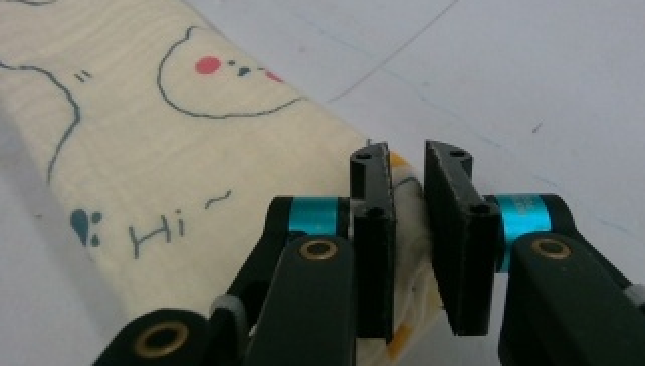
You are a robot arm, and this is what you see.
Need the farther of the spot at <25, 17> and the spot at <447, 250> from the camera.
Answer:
spot at <25, 17>
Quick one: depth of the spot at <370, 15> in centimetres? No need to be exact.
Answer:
16
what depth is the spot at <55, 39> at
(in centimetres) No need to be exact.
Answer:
16
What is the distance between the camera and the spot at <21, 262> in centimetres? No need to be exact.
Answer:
15
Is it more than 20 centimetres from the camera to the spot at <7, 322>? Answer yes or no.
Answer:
No
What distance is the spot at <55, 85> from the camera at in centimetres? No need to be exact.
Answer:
15
